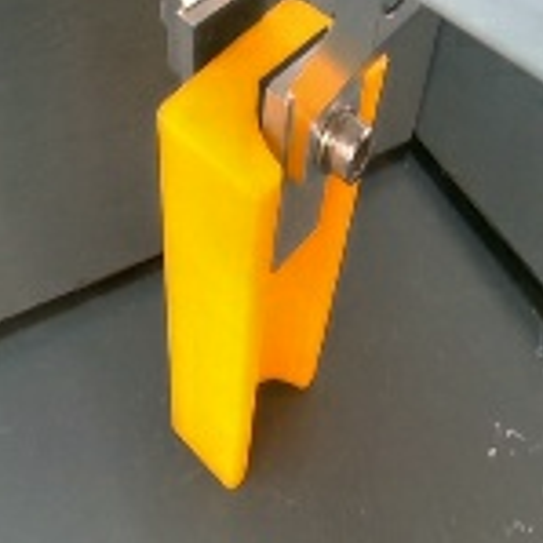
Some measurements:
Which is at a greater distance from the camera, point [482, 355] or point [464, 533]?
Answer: Point [482, 355]
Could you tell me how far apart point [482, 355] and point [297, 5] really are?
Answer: 128 millimeters
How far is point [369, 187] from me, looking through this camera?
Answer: 267 millimeters
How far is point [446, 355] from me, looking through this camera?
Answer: 221 millimeters
